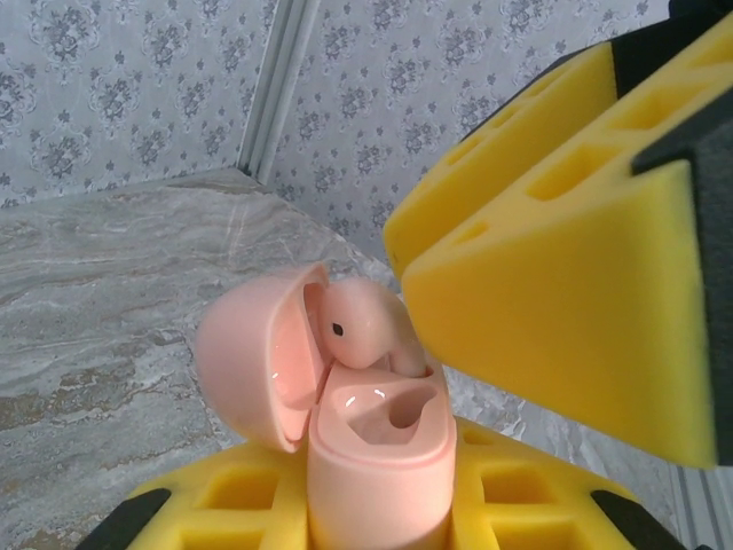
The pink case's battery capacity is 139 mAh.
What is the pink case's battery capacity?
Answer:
139 mAh
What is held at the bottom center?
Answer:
a pink earbud case
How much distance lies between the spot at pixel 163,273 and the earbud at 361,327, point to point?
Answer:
About 42.9 cm
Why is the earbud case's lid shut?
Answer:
It isn't; the lid is open.
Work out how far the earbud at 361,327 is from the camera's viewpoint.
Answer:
About 7.4 cm
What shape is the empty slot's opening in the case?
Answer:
oval
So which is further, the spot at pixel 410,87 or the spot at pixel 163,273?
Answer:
The spot at pixel 410,87
